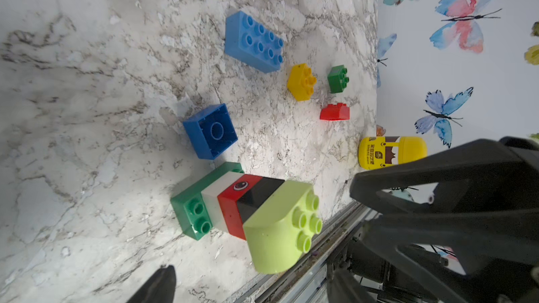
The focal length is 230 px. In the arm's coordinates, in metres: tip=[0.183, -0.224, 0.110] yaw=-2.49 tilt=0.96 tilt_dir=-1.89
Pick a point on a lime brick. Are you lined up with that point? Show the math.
Lime brick: at (277, 227)
Spot straight below the gripper: (141, 227)
Offset right in the image: about 0.025 m
Offset up in the image: about 0.014 m
Image right, in the arm's axes = (cos(yaw), sin(yaw)) = (cos(-2.49), sin(-2.49)) = (-0.795, -0.606)
Image up, in the arm's axes = (-sin(yaw), cos(yaw)) = (0.606, -0.795)
Move = offset right * image right + offset up * image up = 0.025 * (-0.795, -0.606) + 0.014 * (0.606, -0.795) = (-0.011, -0.026) m
Goal = tip + move = (0.183, -0.224) + (-0.011, -0.026) = (0.172, -0.250) m
Length of the move = sqrt((-0.011)^2 + (-0.026)^2) = 0.028 m
Lined up (within 0.02 m)? 0.028 >= 0.02, so no
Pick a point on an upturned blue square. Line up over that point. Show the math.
Upturned blue square: at (210, 131)
Spot straight below the gripper: (141, 227)
Offset right in the image: about 0.042 m
Offset up in the image: about 0.065 m
Image right, in the arm's axes = (cos(yaw), sin(yaw)) = (cos(-2.49), sin(-2.49)) = (-0.795, -0.606)
Image up, in the arm's axes = (-sin(yaw), cos(yaw)) = (0.606, -0.795)
Move = offset right * image right + offset up * image up = 0.042 * (-0.795, -0.606) + 0.065 * (0.606, -0.795) = (0.006, -0.077) m
Goal = tip + move = (0.183, -0.224) + (0.006, -0.077) = (0.189, -0.301) m
Length of the move = sqrt(0.006^2 + (-0.077)^2) = 0.077 m
Lined up before the move (within 0.02 m)? 0.077 >= 0.02, so no
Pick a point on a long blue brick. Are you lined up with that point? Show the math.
Long blue brick: at (253, 41)
Spot straight below the gripper: (141, 227)
Offset right in the image: about 0.093 m
Offset up in the image: about 0.149 m
Image right, in the arm's axes = (cos(yaw), sin(yaw)) = (cos(-2.49), sin(-2.49)) = (-0.795, -0.606)
Image up, in the arm's axes = (-sin(yaw), cos(yaw)) = (0.606, -0.795)
Move = offset right * image right + offset up * image up = 0.093 * (-0.795, -0.606) + 0.149 * (0.606, -0.795) = (0.016, -0.175) m
Goal = tip + move = (0.183, -0.224) + (0.016, -0.175) = (0.199, -0.399) m
Length of the move = sqrt(0.016^2 + (-0.175)^2) = 0.176 m
Lined up (within 0.02 m)? 0.176 >= 0.02, so no
